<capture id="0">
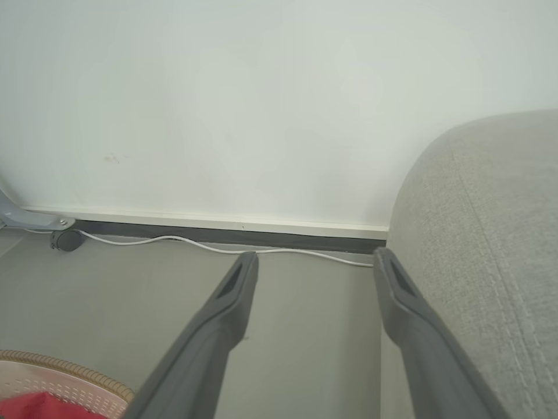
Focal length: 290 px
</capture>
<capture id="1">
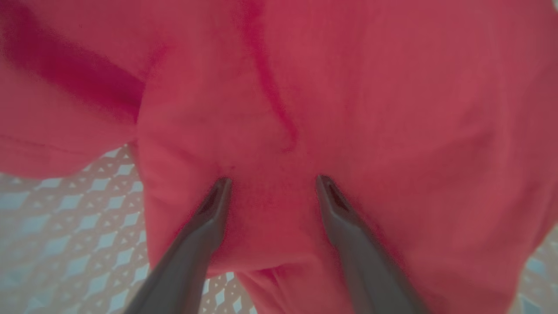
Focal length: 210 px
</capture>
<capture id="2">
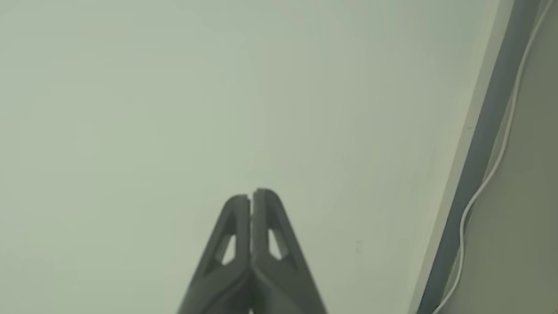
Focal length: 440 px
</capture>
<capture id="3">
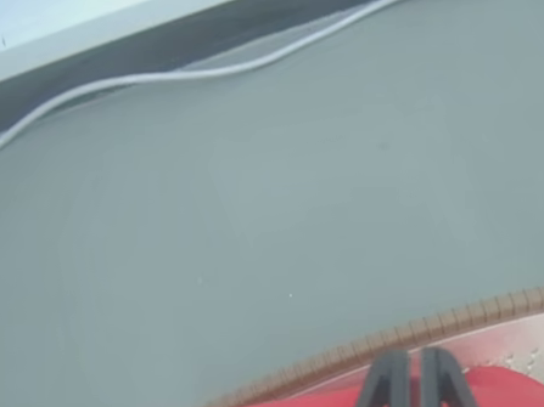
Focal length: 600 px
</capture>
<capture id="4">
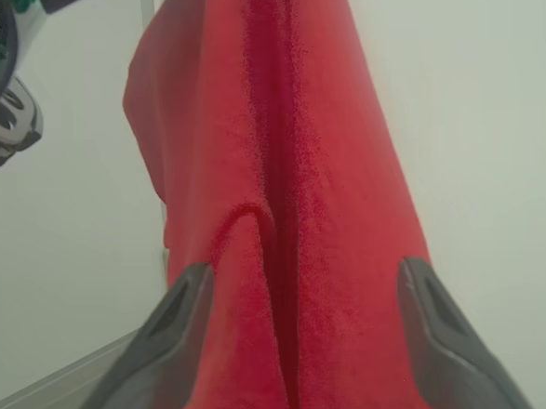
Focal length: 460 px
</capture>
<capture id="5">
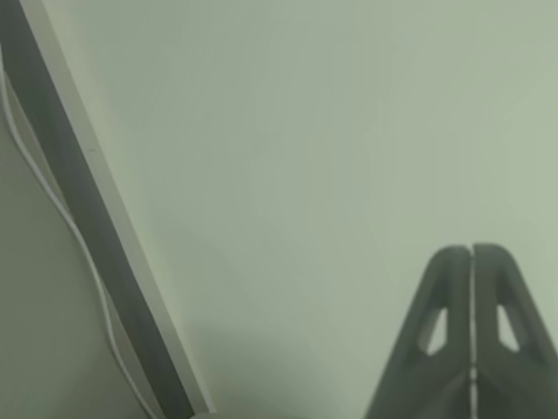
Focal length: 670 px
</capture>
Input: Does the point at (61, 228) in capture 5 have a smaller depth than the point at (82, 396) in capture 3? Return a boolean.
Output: False
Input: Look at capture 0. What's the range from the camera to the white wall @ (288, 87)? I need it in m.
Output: Approx. 0.467 meters
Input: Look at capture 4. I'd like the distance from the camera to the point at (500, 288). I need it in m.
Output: Approx. 0.609 meters
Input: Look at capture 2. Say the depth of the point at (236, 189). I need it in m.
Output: Approx. 0.772 meters
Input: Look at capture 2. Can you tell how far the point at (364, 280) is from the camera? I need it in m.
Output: Approx. 0.944 meters
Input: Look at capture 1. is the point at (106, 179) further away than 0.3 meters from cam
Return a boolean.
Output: False
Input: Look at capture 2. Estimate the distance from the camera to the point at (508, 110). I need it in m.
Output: Approx. 0.785 meters
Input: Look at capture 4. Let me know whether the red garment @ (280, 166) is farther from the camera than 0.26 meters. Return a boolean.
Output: False
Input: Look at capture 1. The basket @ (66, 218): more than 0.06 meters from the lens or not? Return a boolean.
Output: True
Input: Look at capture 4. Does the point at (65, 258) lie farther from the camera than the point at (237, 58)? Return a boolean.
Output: True
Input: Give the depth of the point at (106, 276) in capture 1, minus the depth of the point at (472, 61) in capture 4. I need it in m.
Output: -0.450 meters
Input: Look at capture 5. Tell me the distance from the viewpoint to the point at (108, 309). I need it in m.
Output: Approx. 0.955 meters
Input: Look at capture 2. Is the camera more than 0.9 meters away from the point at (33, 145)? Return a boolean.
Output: False
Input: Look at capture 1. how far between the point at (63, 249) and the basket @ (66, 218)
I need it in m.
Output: Approx. 0.017 meters
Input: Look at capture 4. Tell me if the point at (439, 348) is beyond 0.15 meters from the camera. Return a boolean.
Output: False
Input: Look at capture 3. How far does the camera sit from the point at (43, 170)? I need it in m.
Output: Approx. 0.589 meters
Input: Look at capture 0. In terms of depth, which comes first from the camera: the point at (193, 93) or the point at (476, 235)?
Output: The point at (476, 235)
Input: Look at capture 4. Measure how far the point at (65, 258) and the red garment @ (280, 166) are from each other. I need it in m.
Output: Approx. 0.814 meters
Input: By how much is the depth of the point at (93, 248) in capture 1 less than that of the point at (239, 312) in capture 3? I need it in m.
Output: 0.348 meters
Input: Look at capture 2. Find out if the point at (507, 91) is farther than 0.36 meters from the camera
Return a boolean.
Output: True
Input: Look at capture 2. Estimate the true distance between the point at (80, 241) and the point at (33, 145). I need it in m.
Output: Approx. 0.200 meters
